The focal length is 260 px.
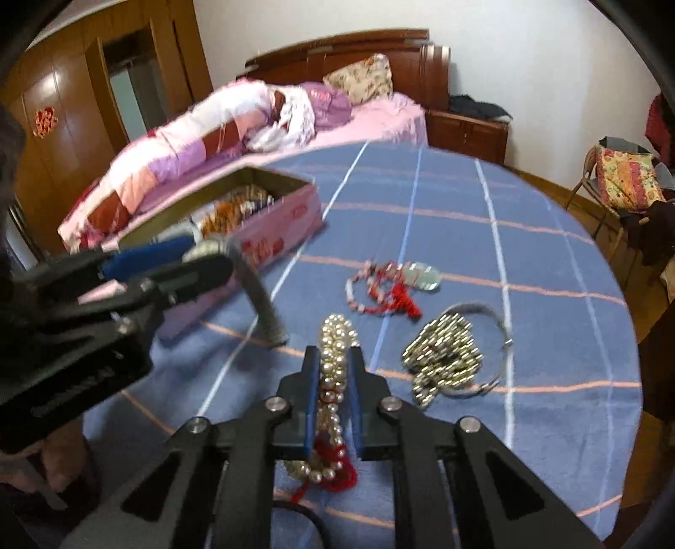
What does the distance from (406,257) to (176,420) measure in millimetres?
217

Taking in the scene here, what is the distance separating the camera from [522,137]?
3.981 feet

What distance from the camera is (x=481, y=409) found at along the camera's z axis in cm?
11.9

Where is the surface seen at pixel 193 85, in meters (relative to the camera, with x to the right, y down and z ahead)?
(-1.569, -2.346, 1.983)

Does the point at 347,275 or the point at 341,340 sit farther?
the point at 347,275

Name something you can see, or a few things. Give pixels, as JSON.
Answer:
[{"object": "pearl bracelet", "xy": [333, 363]}, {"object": "silver ball-chain bangle", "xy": [447, 359]}, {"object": "pink-and-red bead bracelet", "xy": [379, 291]}]

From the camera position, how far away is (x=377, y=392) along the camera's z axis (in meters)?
0.085

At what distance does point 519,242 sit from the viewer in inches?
7.90

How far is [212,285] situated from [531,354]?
19.8 centimetres

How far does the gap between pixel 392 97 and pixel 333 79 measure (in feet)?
1.516

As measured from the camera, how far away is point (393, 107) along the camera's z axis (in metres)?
1.212

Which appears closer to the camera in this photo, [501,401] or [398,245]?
[501,401]

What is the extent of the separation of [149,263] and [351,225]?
0.187 metres

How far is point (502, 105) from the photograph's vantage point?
1142mm

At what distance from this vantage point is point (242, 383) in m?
0.155

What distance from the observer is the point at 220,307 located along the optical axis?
0.203 metres

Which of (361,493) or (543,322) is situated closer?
(361,493)

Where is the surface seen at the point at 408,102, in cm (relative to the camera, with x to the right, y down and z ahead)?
(50.7, -118.6, 128.1)
